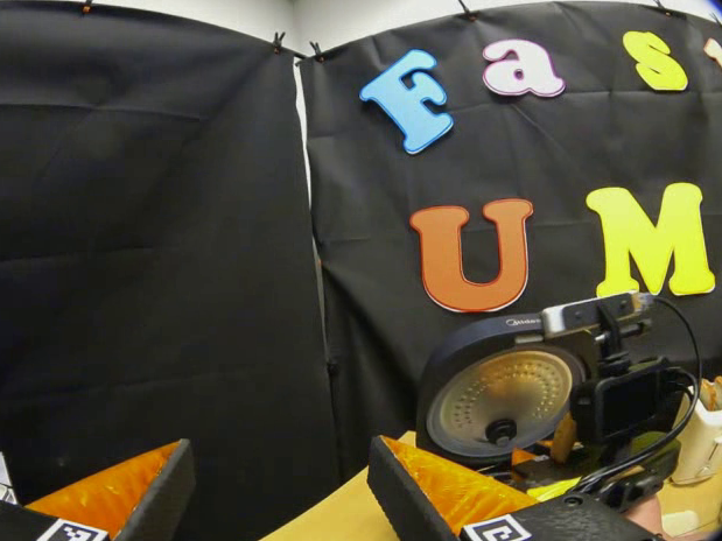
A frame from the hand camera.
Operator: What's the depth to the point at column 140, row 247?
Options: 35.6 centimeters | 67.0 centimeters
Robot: 67.0 centimeters
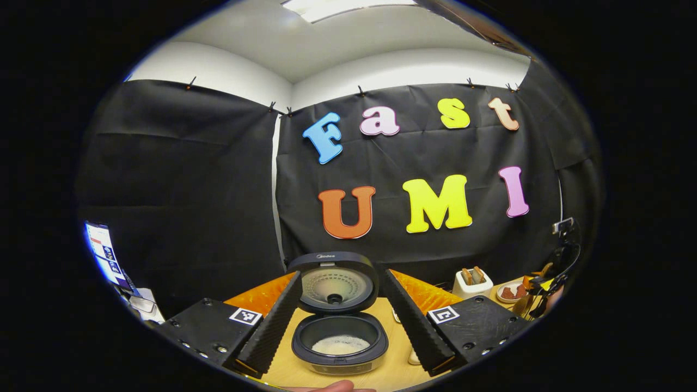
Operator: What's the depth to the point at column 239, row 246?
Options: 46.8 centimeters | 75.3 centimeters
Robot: 75.3 centimeters
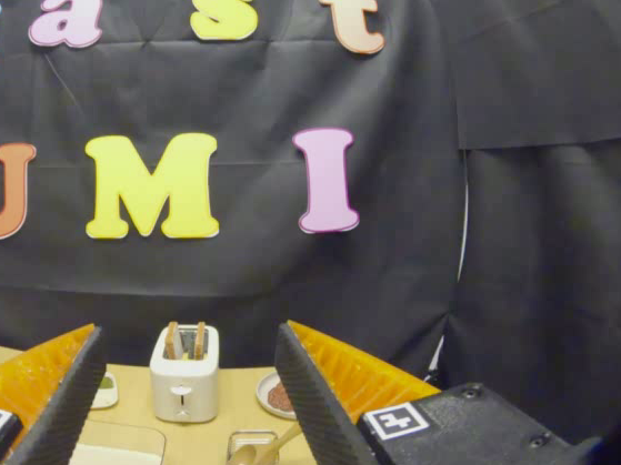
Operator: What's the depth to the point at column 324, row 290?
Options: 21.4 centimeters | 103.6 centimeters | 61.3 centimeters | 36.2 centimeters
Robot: 103.6 centimeters
